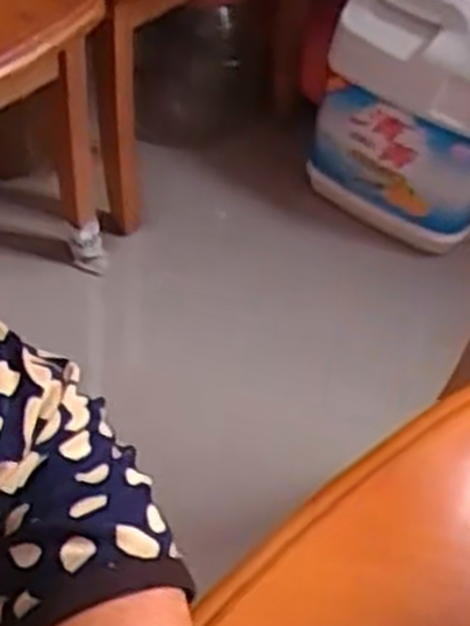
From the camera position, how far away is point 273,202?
5.027ft

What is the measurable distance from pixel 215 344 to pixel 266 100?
39.5 cm

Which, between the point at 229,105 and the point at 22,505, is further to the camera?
the point at 229,105

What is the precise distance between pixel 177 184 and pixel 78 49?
1.545 feet

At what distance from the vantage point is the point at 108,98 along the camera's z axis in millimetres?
1282

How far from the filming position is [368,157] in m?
1.392

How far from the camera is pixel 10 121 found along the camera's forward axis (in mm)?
1465

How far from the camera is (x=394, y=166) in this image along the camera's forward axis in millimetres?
1378

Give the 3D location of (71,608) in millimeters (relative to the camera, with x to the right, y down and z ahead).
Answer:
(-50, 91, 298)

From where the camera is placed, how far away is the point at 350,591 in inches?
14.11

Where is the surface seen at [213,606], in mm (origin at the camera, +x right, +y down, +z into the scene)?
(-8, 106, 354)

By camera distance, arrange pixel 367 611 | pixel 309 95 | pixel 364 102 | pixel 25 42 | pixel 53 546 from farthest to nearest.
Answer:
pixel 309 95 → pixel 364 102 → pixel 25 42 → pixel 367 611 → pixel 53 546

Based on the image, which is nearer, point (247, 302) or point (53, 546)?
point (53, 546)

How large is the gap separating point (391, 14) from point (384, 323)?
40.7 cm

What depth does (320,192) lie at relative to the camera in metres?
1.502

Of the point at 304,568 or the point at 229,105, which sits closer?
the point at 304,568

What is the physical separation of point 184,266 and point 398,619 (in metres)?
1.147

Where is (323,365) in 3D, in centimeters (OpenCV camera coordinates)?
(12.1, 7.3, 138.7)

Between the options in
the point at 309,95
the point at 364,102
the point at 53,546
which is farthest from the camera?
the point at 309,95

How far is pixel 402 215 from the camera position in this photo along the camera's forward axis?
1.435m

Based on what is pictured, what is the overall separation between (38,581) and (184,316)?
1.141 meters

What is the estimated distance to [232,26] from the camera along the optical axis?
1.462 m

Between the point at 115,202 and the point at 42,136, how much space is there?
157 mm
